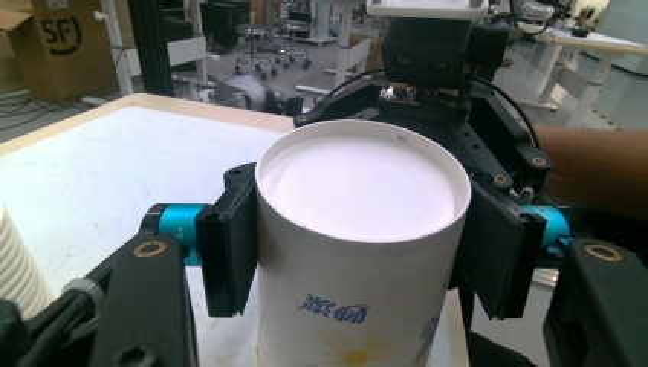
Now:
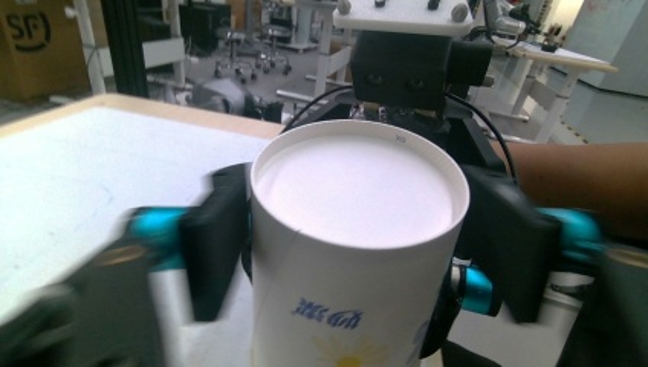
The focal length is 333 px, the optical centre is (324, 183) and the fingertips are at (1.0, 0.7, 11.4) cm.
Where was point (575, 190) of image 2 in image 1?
[604, 173]
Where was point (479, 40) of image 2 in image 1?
[499, 24]
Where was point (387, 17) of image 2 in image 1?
[413, 4]
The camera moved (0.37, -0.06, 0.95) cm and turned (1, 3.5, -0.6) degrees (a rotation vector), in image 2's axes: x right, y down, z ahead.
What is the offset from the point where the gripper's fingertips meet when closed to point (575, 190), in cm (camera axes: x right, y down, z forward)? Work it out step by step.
Match in image 1: (604, 173)
Lens distortion: small
Without the rotation = (604, 173) rotated by (-1, -3.5, 0.6) degrees = (571, 182)
Shift in y = 182 - 190 = -8 px, too small to triangulate
Depth ≈ 25.7 cm
Right of the camera ≈ 19.6 cm
Down from the camera ≈ 0.6 cm
Offset = (right, down, depth) - fingertips = (19.6, 0.6, 25.7) - (1.0, 0.7, 11.4) = (18.6, -0.1, 14.3) cm
If I closed now, would that point be between the fingertips? no
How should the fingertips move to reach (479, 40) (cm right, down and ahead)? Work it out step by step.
Match in image 1: (499, 24)
Lens distortion: small
Without the rotation = (499, 24) rotated by (-1, -3.5, 0.6) degrees = (474, 37)
Shift in x = 474 - 479 = -5 px, too small to triangulate
Depth ≈ 14.6 cm
Right of the camera = (x - centre x) * depth / focal length = (479 - 324) * 14.6 / 333 = 6.8 cm
Down from the camera = (y - centre y) * depth / focal length = (40 - 183) * 14.6 / 333 = -6.3 cm
Offset = (right, down, depth) - fingertips = (6.8, -6.3, 14.6) - (1.0, 0.7, 11.4) = (5.8, -7.0, 3.2) cm
If I closed now, would that point be between the fingertips? no
